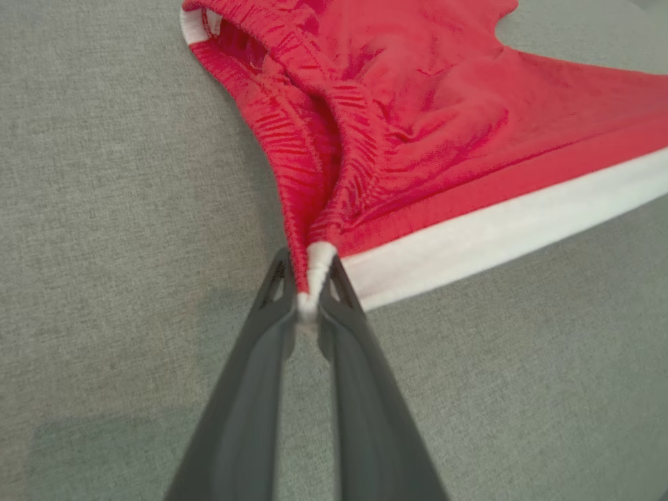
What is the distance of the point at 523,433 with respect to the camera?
0.21m

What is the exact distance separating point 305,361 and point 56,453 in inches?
4.32

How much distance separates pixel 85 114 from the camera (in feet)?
0.51

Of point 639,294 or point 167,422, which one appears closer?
point 167,422

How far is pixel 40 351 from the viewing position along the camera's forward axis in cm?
12.7

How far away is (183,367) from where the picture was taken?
0.15m

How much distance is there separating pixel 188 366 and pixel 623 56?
1.705 feet

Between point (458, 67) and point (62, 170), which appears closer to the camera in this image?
point (62, 170)

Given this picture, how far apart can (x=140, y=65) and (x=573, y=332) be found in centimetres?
31.7

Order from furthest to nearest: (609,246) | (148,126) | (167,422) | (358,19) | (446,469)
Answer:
(609,246)
(358,19)
(446,469)
(148,126)
(167,422)

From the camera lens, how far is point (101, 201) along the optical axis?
0.15 metres

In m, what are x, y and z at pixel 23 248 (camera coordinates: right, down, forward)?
(-0.135, 0.000, 0.132)

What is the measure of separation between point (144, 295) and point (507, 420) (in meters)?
0.21

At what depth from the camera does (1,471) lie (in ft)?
0.38

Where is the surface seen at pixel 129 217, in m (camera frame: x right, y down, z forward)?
(-0.096, -0.016, 0.151)

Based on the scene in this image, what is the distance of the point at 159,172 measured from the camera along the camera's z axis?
0.16 meters

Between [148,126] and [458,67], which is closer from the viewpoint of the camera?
[148,126]

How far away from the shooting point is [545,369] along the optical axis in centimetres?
22.8

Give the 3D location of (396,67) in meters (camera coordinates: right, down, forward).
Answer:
(0.039, -0.115, 0.213)

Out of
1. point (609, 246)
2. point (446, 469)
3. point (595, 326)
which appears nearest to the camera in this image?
point (446, 469)

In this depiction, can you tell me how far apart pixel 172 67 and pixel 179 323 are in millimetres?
141

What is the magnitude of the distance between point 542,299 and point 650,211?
17.3cm

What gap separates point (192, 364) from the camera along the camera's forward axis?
0.487ft
